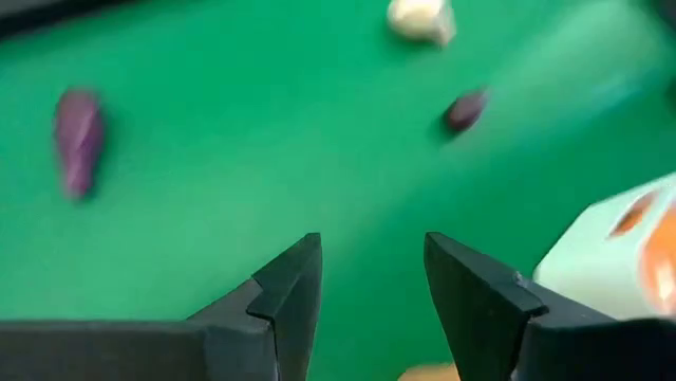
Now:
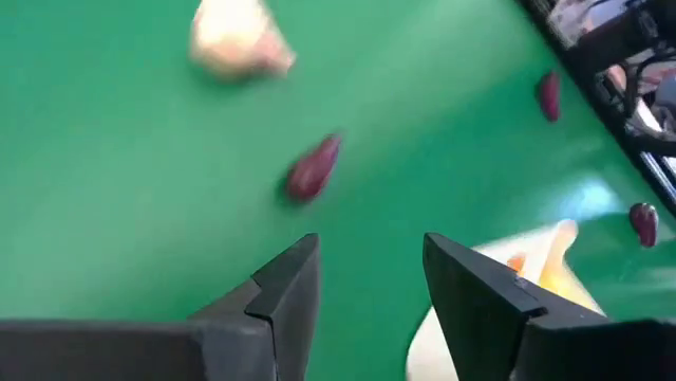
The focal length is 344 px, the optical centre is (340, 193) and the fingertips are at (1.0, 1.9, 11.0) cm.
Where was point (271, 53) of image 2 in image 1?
[443, 23]
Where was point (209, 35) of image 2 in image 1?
[404, 4]
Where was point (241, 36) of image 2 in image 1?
[428, 6]
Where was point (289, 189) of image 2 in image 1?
[448, 121]
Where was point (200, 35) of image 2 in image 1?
[398, 5]
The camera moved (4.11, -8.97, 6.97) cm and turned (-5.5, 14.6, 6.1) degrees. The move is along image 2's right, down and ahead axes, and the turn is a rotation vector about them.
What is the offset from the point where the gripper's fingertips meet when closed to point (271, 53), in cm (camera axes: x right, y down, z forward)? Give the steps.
Same point in image 1: (443, 23)
Lens distortion: small
Without the rotation = (443, 23) rotated by (5.5, -14.6, -6.1) degrees = (335, -19)
Shift in y = -19 - 53 = -72 px
Pixels from centre = -19 - 193 = -212 px
Depth = (focal length * move down - pixels from centre * move ahead) / shift = (344 * (-8.97) - (-212) * 6.97) / (-72) = (-3085.68 - (-1477.64)) / (-72) = -1608.04 / (-72) = 22.3 cm
Right of the camera = (x - centre x) * depth / focal length = (271 - 340) * 22.3 / 344 = -4.5 cm
Down from the camera = (y - centre y) * depth / focal length = (53 - 193) * 22.3 / 344 = -9.1 cm
Offset = (right, down, depth) - fingertips = (-4.5, -9.1, 22.3) - (1.0, 1.9, 11.0) = (-5.5, -11.0, 11.3) cm
Between the fingers? no
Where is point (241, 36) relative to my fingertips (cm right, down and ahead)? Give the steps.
Same point in image 1: (428, 6)
Lens distortion: small
Without the rotation = (428, 6) rotated by (5.5, -14.6, -6.1) degrees = (318, -38)
Shift in x = 318 - 241 = 77 px
Pixels from centre = 318 - 340 = -22 px
Depth = (focal length * move right - pixels from centre * move ahead) / shift = (344 * 4.11 - (-22) * 6.97) / 77 = (1413.84 - (-153.34)) / 77 = 1567.18 / 77 = 20.4 cm
Right of the camera = (x - centre x) * depth / focal length = (241 - 340) * 20.4 / 344 = -5.9 cm
Down from the camera = (y - centre y) * depth / focal length = (36 - 193) * 20.4 / 344 = -9.3 cm
Offset = (right, down, depth) - fingertips = (-5.9, -9.3, 20.4) - (1.0, 1.9, 11.0) = (-6.9, -11.2, 9.4) cm
Between the fingers? no
